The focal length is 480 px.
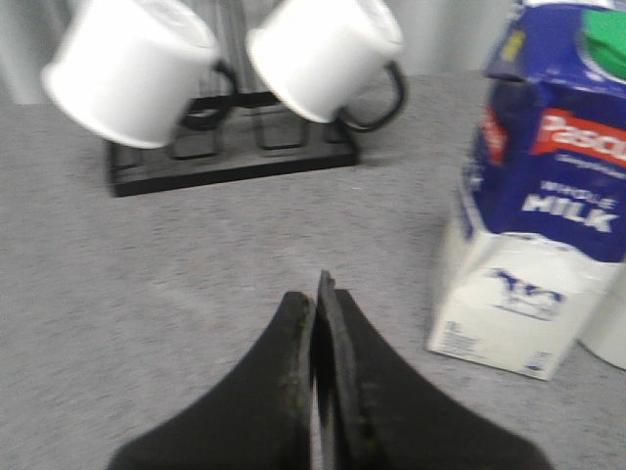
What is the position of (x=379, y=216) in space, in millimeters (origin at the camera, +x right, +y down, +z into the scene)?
(56, 3, 409)

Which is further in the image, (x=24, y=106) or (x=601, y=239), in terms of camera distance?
(x=24, y=106)

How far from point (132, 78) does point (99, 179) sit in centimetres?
14.5

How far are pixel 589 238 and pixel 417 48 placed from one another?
46.7 cm

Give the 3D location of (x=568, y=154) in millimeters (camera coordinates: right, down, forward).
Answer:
(103, -24, 195)

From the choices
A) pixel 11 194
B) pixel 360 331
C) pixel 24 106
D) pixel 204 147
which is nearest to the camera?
pixel 360 331

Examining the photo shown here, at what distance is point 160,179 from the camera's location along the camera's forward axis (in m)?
0.415

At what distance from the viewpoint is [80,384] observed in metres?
0.286

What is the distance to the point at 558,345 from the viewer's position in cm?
27.1

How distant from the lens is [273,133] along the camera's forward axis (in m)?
0.491

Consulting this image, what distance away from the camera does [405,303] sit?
343 millimetres

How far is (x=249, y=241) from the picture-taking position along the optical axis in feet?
1.249

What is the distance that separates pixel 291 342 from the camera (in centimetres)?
9.1

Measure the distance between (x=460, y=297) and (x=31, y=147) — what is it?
1.356ft

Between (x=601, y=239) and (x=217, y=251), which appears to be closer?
(x=601, y=239)

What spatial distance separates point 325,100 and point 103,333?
0.760 ft

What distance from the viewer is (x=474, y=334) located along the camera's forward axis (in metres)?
0.283

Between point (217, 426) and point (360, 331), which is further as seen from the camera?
point (360, 331)

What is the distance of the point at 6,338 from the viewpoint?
1.007 ft

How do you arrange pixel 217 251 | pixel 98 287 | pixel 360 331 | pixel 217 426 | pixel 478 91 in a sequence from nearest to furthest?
pixel 217 426 → pixel 360 331 → pixel 98 287 → pixel 217 251 → pixel 478 91

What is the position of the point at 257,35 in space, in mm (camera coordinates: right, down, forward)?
(-44, -140, 381)

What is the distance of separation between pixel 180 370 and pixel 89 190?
202mm

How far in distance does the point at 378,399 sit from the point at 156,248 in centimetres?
32.9
